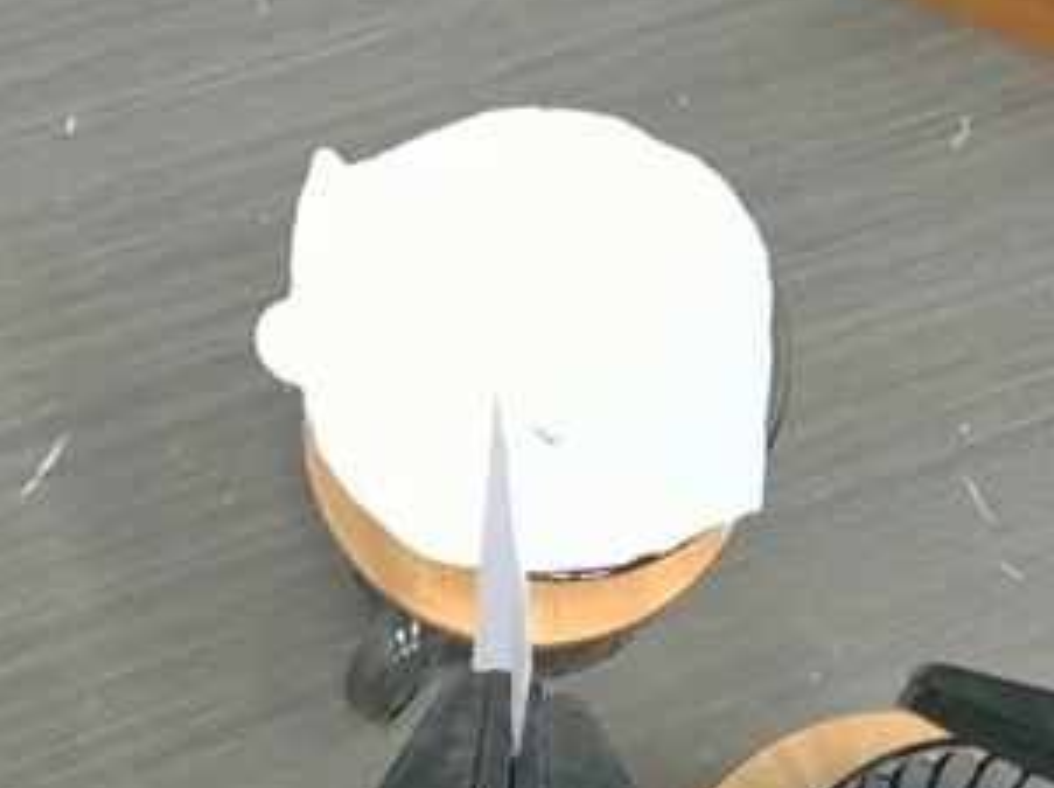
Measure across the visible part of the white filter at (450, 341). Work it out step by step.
True size ≈ 10.7 cm
Opposite edges: (257, 341), (768, 341)
Size in the image = 768 - 257 = 511 px
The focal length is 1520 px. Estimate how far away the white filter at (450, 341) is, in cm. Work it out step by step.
Depth = focal length · true size / size in the image = 1520 · 10.7 / 511 = 31.8 cm
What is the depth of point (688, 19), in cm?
54.9
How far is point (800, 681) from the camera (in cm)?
49.5
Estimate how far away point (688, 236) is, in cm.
32.3
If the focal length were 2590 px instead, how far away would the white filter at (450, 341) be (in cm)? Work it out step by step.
Depth = focal length · true size / size in the image = 2590 · 10.7 / 511 = 54.2 cm
